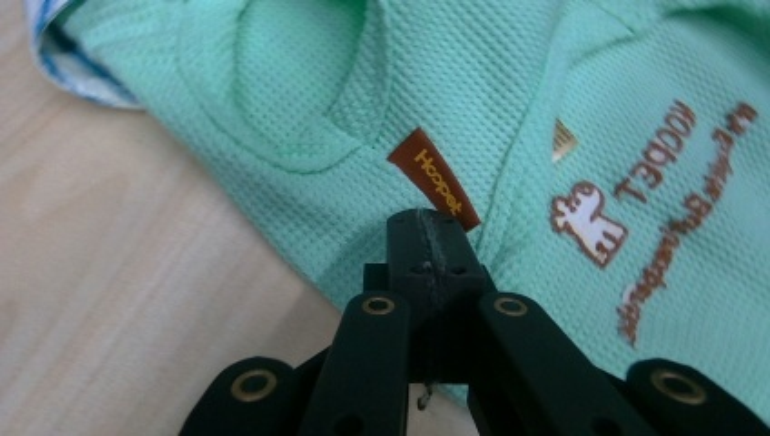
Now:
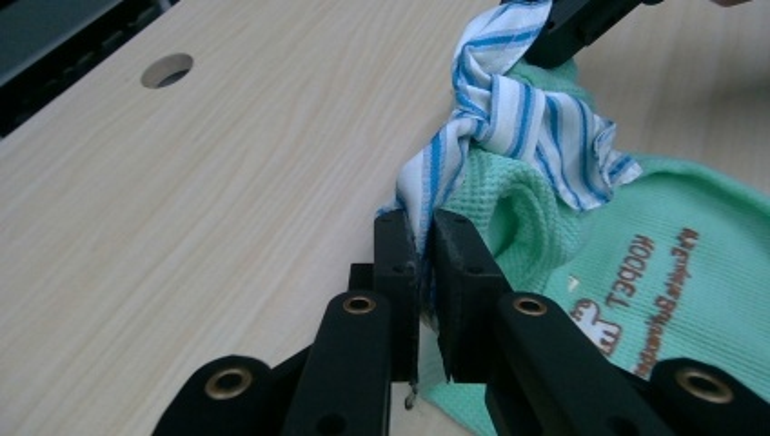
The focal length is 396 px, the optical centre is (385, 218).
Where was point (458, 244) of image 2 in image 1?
on the gripper
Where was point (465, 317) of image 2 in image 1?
on the gripper
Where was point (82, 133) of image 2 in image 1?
out of view
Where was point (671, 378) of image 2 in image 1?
on the gripper
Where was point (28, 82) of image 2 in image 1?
out of view
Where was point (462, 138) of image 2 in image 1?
moved
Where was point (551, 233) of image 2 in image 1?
moved
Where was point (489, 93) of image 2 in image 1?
out of view
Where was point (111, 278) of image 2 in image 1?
out of view
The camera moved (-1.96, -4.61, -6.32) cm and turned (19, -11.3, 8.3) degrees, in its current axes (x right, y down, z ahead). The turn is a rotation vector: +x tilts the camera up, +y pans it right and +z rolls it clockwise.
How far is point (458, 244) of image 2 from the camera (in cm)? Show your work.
Match in image 1: it moves with the camera, so can't triangulate
Depth ≈ 8.4 cm
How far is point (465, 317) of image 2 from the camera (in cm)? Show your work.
Match in image 1: it moves with the camera, so can't triangulate
Depth ≈ 7.4 cm
